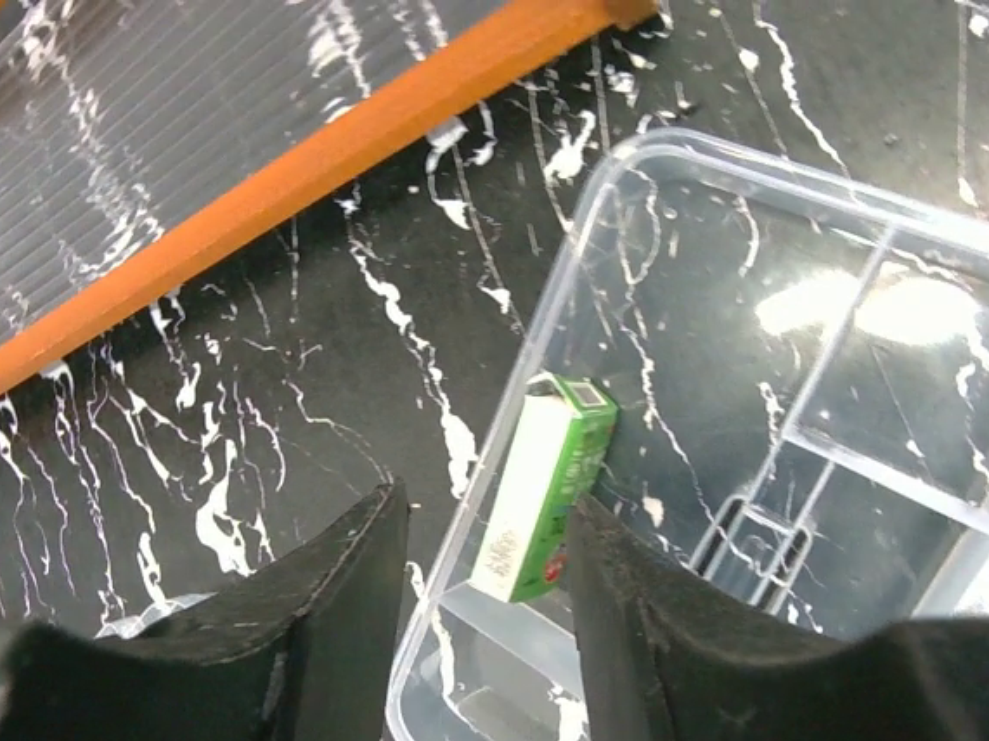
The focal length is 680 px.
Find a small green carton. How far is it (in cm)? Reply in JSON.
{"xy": [567, 419], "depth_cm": 17.7}
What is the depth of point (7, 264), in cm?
34.8
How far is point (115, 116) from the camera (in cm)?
30.2
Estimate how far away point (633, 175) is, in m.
0.20
